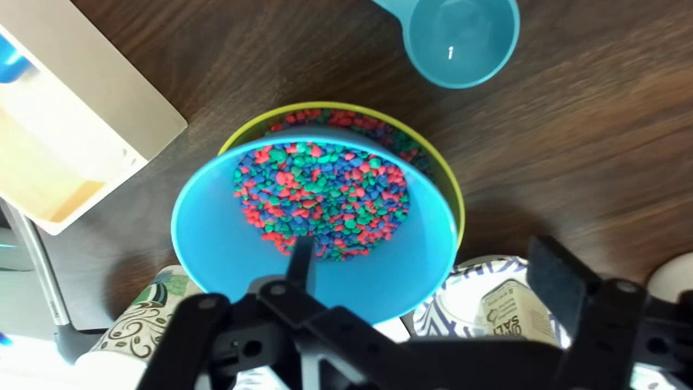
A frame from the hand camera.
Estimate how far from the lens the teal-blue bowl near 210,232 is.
about 27.4cm

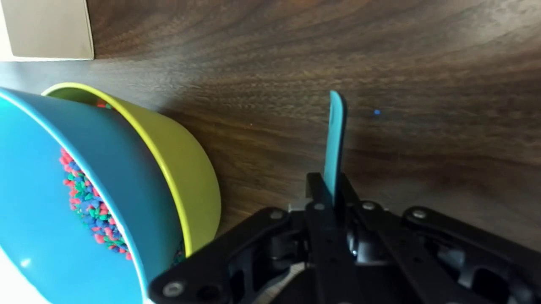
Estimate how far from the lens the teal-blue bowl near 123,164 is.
about 16.0cm

